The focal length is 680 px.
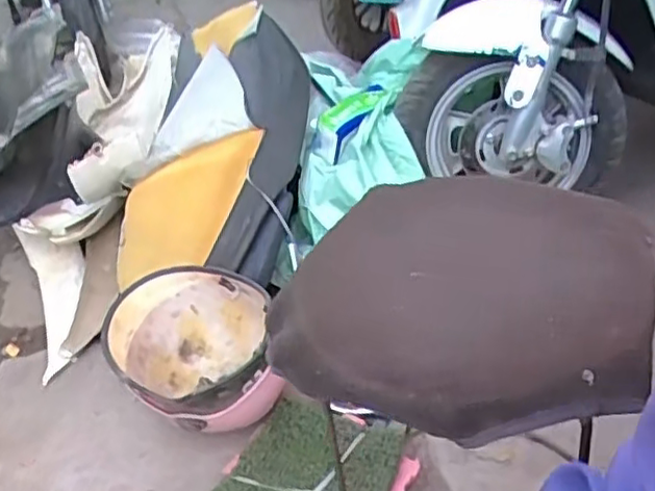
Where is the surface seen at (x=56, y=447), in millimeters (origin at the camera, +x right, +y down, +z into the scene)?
(-384, 287, 963)

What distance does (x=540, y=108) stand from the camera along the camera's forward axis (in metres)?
1.032

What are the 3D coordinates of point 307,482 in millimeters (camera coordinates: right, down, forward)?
(-25, 297, 852)

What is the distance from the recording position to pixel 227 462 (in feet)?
3.039

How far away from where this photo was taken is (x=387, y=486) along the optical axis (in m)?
0.839

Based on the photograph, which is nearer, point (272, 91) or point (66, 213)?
point (272, 91)

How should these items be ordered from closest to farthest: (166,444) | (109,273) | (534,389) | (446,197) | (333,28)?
(534,389) < (446,197) < (166,444) < (109,273) < (333,28)

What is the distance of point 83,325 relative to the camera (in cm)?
112.8

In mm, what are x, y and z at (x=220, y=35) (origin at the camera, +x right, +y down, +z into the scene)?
(-178, -349, 1129)

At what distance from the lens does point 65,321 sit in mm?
1129

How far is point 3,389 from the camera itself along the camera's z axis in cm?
105.3

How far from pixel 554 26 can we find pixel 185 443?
0.743m

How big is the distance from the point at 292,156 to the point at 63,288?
459mm

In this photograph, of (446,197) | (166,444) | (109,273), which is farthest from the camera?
(109,273)

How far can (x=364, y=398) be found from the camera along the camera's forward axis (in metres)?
0.490

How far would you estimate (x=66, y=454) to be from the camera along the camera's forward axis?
95.3 centimetres

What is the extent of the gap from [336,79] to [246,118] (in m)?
0.247

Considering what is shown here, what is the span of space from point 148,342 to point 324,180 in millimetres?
362

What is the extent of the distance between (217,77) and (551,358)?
743 mm

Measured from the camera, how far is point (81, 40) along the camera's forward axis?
1.400m

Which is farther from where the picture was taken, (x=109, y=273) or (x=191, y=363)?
(x=109, y=273)

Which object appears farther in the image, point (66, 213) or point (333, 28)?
point (333, 28)

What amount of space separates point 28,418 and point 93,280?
0.891 feet
